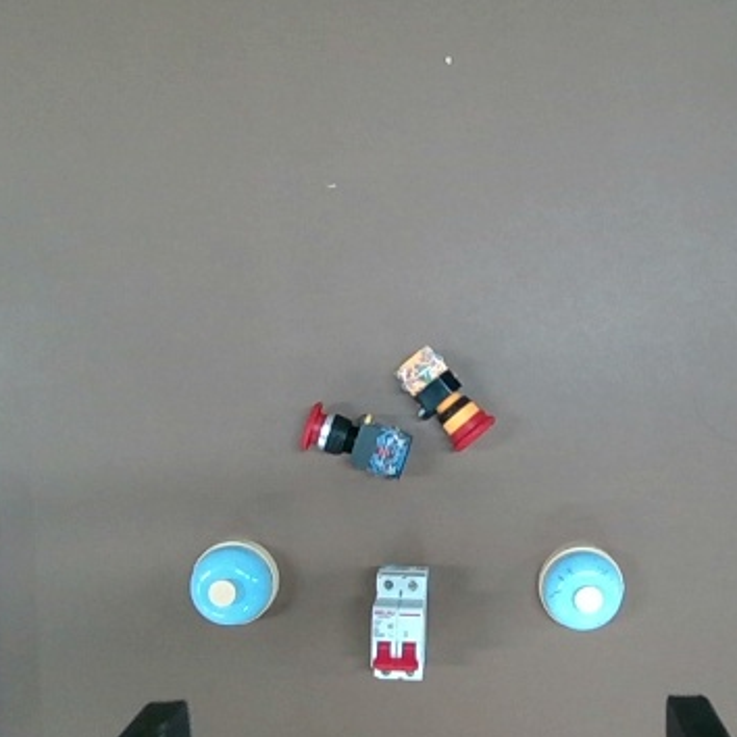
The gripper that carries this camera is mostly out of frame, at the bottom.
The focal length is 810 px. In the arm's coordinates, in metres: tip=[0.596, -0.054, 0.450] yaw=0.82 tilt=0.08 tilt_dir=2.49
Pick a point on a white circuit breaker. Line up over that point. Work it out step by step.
White circuit breaker: pixel (400, 583)
Spot straight below the gripper: (466, 473)
Offset right in the picture ≈ -0.048 m
Offset up in the picture ≈ -0.075 m
Picture right, in the arm's axes = (cos(yaw), sin(yaw)) = (cos(0.82), sin(0.82)) = (0.682, 0.731)
Picture up, in the arm's axes = (-sin(yaw), cos(yaw)) = (-0.731, 0.682)
Move = offset right × picture right + offset up × picture up = -0.048 × (0.682, 0.731) + (-0.075) × (-0.731, 0.682) = (0.022, -0.086) m
Goal = tip + move = (0.596, -0.054) + (0.022, -0.086) = (0.618, -0.140) m
Distance to move = √(0.022² + (-0.086)²) = 0.089 m
Lined up before the move (within 0.02 m)? 0.089 ≥ 0.02, so no
